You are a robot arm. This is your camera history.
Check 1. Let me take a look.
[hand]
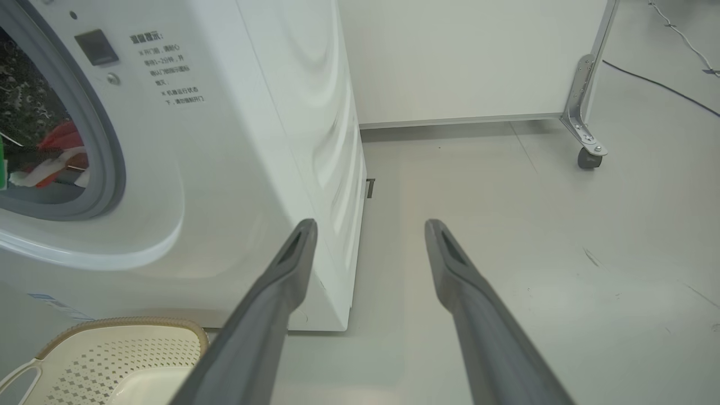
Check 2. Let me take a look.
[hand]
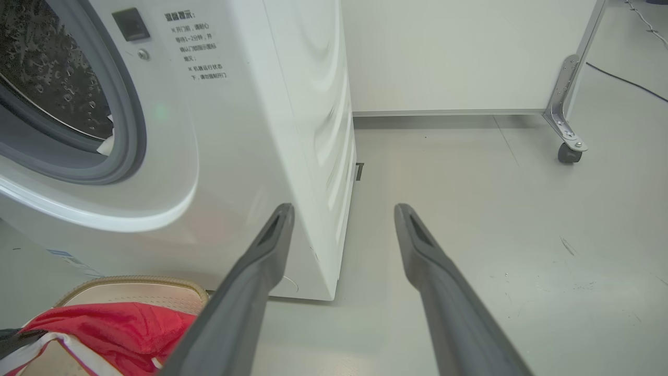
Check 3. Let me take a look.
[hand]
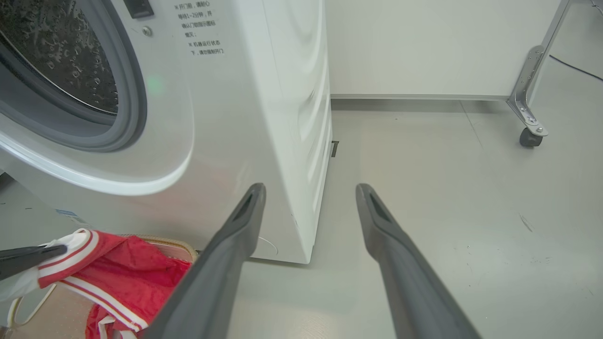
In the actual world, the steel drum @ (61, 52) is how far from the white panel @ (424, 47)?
95.7cm.

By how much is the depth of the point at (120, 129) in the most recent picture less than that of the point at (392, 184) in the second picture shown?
44.1cm.

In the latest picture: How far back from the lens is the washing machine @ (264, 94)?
22.5cm.

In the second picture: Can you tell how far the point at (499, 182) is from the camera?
69.6cm.

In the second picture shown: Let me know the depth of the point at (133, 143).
28.5cm.

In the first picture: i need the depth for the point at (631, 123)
84.7cm.

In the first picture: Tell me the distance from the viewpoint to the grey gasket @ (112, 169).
27.2cm.

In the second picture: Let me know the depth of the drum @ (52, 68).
48.9cm.

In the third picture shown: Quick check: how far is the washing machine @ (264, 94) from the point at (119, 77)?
16.7cm.

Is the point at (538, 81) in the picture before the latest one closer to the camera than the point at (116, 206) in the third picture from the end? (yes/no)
No.

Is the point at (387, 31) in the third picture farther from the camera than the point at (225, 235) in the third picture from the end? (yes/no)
Yes.

